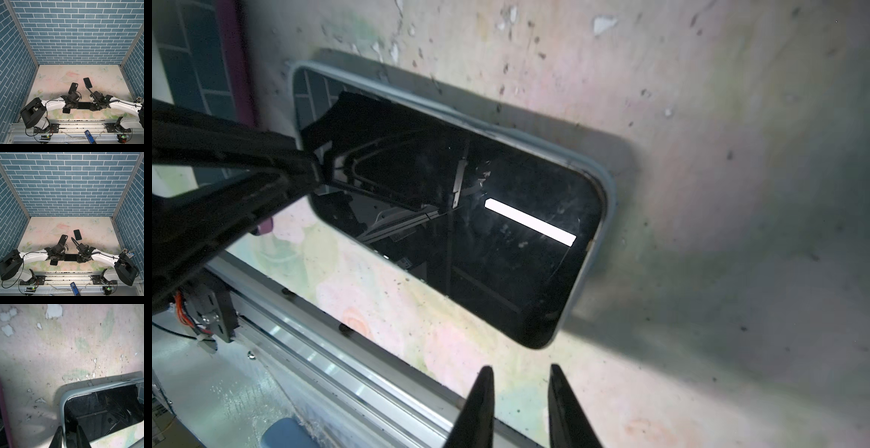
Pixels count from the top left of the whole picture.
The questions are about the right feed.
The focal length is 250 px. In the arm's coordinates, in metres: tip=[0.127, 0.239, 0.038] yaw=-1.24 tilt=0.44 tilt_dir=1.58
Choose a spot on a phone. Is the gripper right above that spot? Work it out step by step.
Phone: pixel (447, 217)
Where the gripper would land: (530, 345)
Error right in the image ≈ -0.040 m
Error up in the image ≈ 0.049 m
Image right, in the arm's axes = (cos(yaw), sin(yaw)) = (cos(-1.24), sin(-1.24)) = (0.325, -0.946)
Image up, in the arm's axes = (-sin(yaw), cos(yaw)) = (0.946, 0.325)
Move = error right * image right + error up * image up = -0.040 * (0.325, -0.946) + 0.049 * (0.946, 0.325) = (0.033, 0.054) m
New position = tip + move = (0.127, 0.239) + (0.033, 0.054) = (0.160, 0.293) m
Distance to move = sqrt(0.033^2 + 0.054^2) = 0.063 m
Lined up (within 0.02 m)? 0.063 >= 0.02, so no
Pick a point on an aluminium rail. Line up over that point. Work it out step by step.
Aluminium rail: pixel (327, 330)
Where the gripper would land: (530, 345)
Error right in the image ≈ -0.172 m
Error up in the image ≈ -0.054 m, ignoring height (the point only appears above the landing spot because of the viewpoint)
Image right, in the arm's axes = (cos(yaw), sin(yaw)) = (cos(-1.24), sin(-1.24)) = (0.325, -0.946)
Image up, in the arm's axes = (-sin(yaw), cos(yaw)) = (0.946, 0.325)
Move = error right * image right + error up * image up = -0.172 * (0.325, -0.946) + (-0.054) * (0.946, 0.325) = (-0.107, 0.145) m
New position = tip + move = (0.127, 0.239) + (-0.107, 0.145) = (0.020, 0.384) m
Distance to move = sqrt((-0.107)^2 + 0.145^2) = 0.180 m
Already lined up (within 0.02 m)? 0.180 >= 0.02, so no
